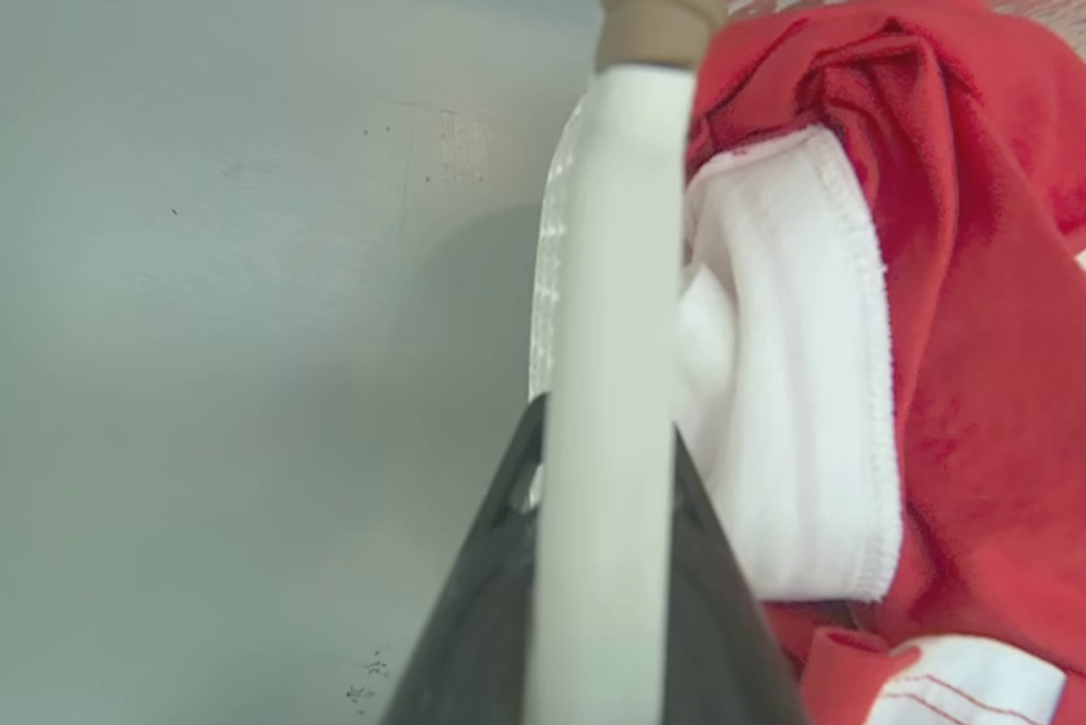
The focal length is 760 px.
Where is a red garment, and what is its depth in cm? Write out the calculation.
Pixel: (1063, 550)
Edge pixels: (868, 1), (1054, 664)
Size in the image = sqrt((1054 - 868)^2 + (664 - 1)^2) = 689 px
True size: about 13.4 cm
Depth = focal length * true size / size in the image = 760 * 13.4 / 689 = 14.8 cm
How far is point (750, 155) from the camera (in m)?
0.150
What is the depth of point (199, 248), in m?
0.260
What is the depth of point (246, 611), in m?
0.267
